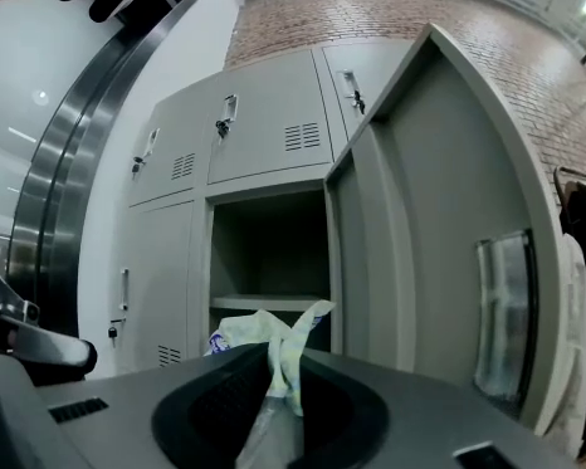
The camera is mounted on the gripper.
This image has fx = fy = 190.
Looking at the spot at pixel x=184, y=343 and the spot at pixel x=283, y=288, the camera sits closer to the spot at pixel x=184, y=343.
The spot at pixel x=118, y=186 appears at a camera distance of 46 cm.
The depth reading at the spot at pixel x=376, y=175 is 18 cm.
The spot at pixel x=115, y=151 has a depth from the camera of 44 cm.
